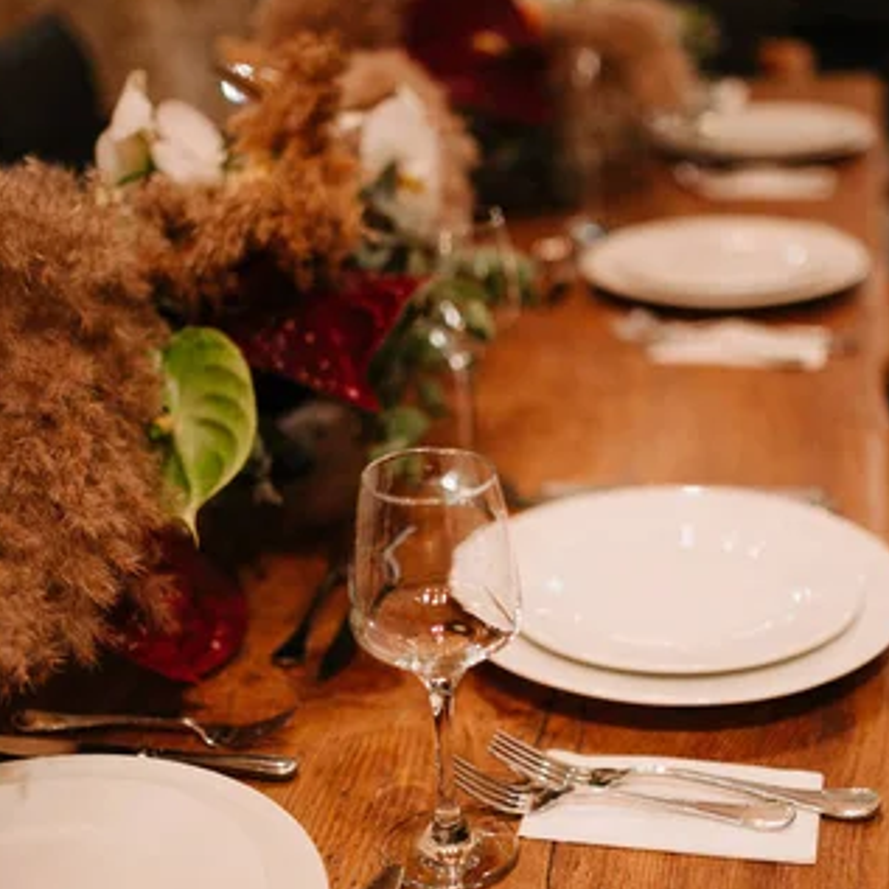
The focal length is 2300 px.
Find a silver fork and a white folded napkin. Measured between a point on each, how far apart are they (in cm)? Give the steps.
Silver fork: at (671, 772), depth ≈ 114.3 cm
White folded napkin: at (677, 825), depth ≈ 112.3 cm
Difference in the image plane ≈ 2.4 cm
Depth difference = 114.3 − 112.3 = 2.0 cm
Total distance = √(difference in the image plane² + depth difference²) = √(2.4² + 2.0²) = 3.1 cm
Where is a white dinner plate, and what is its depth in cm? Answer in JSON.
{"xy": [755, 680], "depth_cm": 120.1}
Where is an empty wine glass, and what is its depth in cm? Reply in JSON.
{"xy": [436, 629], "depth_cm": 108.9}
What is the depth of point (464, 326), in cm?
146.8
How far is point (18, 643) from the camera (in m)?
1.118
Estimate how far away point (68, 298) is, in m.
1.150
